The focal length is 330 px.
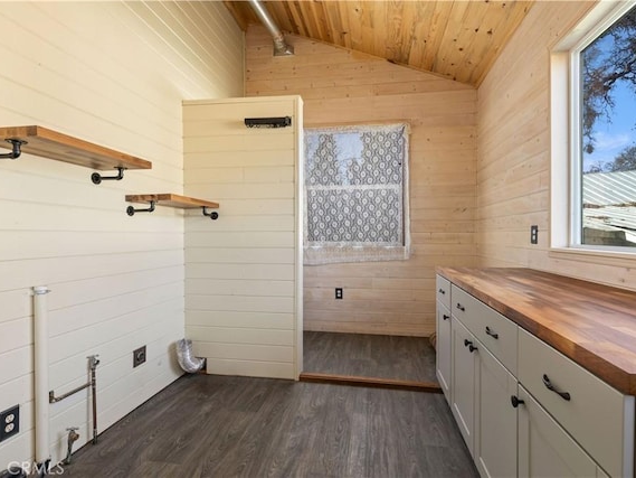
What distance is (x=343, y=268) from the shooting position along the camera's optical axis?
3650mm

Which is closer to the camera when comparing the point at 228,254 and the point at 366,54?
the point at 228,254

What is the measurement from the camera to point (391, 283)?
11.7ft

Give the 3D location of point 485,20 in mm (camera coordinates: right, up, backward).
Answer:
(1280, 1662, -2449)

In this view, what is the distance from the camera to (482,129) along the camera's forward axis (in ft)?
10.6

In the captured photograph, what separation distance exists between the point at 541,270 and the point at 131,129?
2.70 metres

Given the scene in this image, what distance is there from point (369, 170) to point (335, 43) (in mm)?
1461

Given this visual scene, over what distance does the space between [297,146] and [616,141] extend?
6.14ft

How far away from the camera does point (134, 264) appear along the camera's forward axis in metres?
2.09

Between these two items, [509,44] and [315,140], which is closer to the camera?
[509,44]

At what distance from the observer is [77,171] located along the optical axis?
5.53ft

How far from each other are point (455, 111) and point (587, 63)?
5.75ft

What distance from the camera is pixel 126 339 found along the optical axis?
2.04m

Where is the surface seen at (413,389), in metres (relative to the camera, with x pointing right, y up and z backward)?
(0.69, -1.09, -2.36)

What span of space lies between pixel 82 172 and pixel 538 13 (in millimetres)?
2833

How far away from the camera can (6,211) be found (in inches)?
53.8

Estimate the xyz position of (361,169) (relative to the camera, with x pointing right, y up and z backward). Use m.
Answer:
(0.48, 0.77, -3.58)

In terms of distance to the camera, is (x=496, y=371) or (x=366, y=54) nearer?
(x=496, y=371)

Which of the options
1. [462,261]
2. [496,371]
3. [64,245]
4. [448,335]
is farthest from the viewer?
[462,261]

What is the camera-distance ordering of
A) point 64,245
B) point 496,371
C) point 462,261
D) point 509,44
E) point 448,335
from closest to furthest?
point 496,371 < point 64,245 < point 448,335 < point 509,44 < point 462,261

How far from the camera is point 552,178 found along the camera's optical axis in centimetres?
186

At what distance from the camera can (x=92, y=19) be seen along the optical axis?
1773mm

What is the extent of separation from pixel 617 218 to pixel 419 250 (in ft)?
6.71
